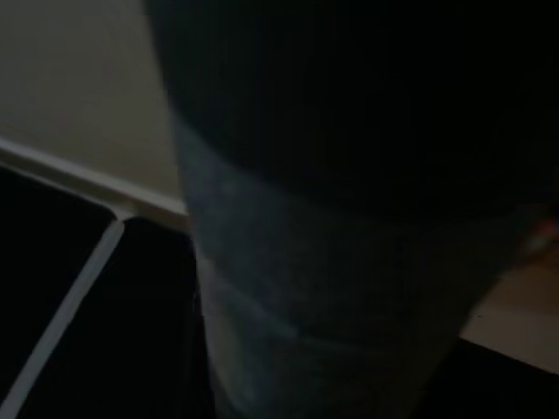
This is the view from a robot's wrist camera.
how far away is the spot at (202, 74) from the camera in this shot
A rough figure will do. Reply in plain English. In camera coordinates, the spot at (202, 74) has a depth of 5 cm.
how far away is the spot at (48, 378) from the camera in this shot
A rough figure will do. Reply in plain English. In camera coordinates, the spot at (48, 378) has a depth of 64 cm.
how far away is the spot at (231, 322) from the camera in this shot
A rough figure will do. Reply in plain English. In camera coordinates, the spot at (231, 322) has a depth of 6 cm.
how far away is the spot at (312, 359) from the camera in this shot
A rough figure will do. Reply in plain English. In camera coordinates, the spot at (312, 359) has a depth of 6 cm.
